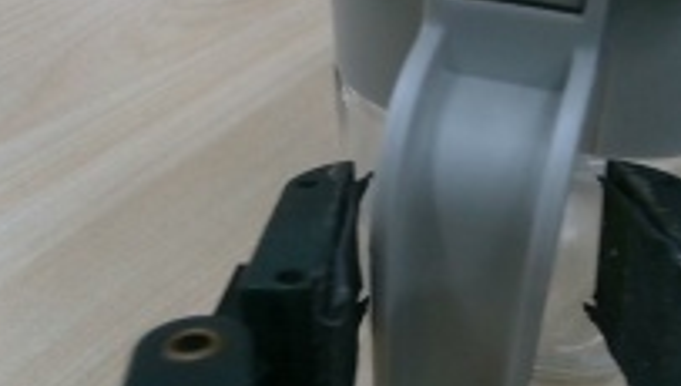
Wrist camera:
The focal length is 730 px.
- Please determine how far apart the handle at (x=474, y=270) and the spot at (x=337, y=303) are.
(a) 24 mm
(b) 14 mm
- a
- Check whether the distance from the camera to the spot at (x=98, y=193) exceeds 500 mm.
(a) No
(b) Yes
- a
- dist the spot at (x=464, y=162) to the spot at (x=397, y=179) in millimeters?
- 9 mm
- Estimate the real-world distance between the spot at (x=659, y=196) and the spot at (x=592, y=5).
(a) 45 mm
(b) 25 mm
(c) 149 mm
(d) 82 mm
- b
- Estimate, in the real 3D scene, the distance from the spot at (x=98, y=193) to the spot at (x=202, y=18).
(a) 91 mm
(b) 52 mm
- a
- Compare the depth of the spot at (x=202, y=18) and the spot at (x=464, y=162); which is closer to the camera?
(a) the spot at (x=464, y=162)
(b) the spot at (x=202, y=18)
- a
